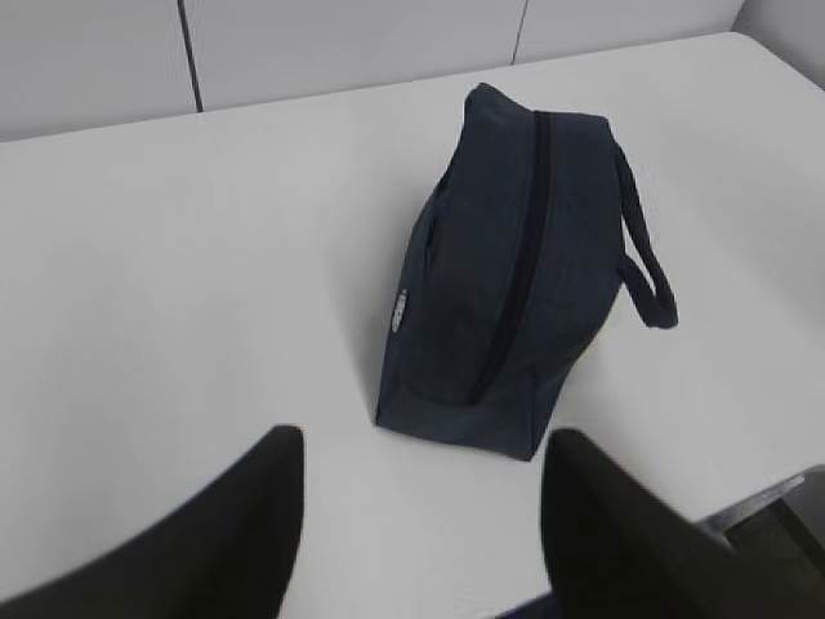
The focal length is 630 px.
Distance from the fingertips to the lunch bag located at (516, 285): 23.4 cm.
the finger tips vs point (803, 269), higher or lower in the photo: Lower.
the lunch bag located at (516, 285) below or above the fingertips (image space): Above.
